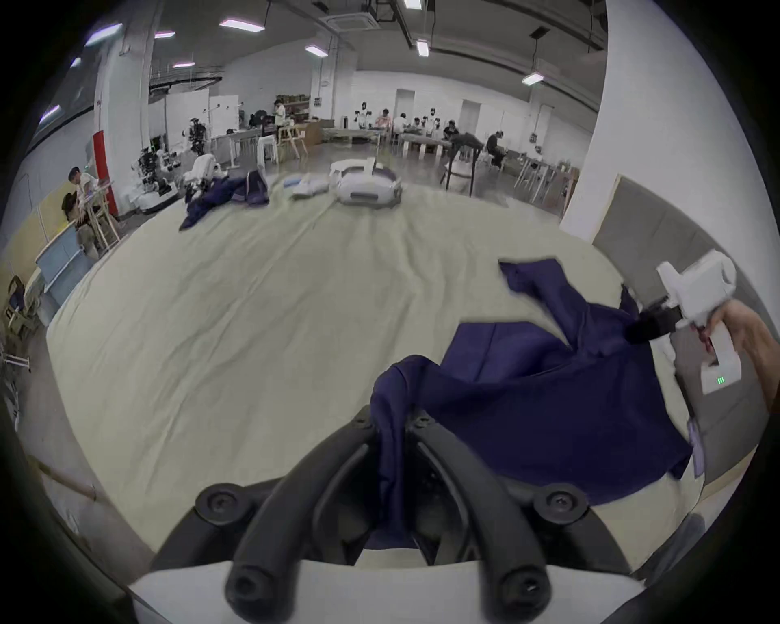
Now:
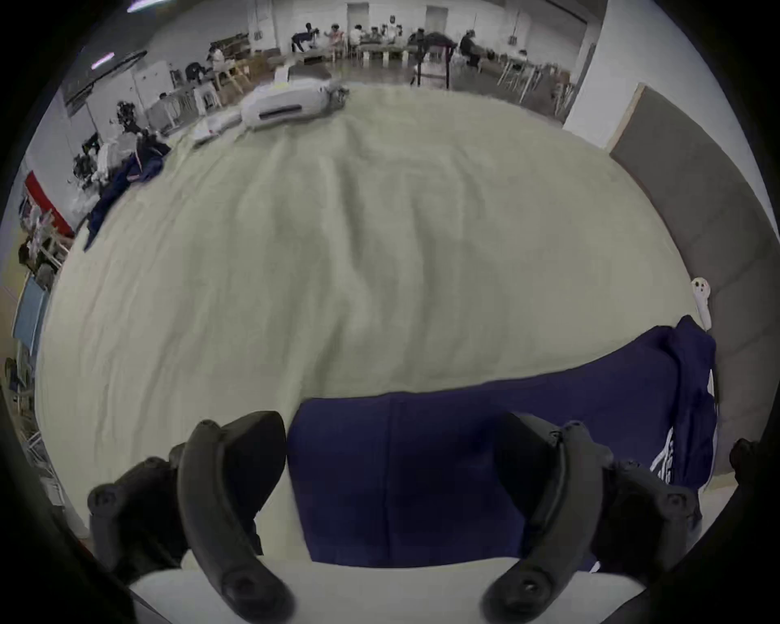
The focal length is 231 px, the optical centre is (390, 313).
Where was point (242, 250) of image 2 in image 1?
[355, 270]
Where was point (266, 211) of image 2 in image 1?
[366, 256]
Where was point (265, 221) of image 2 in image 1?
[367, 261]
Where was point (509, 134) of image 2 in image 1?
[505, 235]
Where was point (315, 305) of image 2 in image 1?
[399, 300]
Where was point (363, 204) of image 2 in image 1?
[420, 265]
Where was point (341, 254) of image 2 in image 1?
[410, 283]
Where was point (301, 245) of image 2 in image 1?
[389, 275]
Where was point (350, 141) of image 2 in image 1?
[409, 231]
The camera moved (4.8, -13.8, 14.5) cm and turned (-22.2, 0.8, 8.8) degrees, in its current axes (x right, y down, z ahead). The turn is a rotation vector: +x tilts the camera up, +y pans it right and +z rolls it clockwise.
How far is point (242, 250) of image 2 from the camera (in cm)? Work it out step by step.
In image 1: (355, 270)
Lens distortion: too large to triangulate
Depth ≈ 17.2 cm
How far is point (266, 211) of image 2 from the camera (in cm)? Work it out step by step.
In image 1: (366, 256)
Lens distortion: too large to triangulate
Depth ≈ 19.2 cm
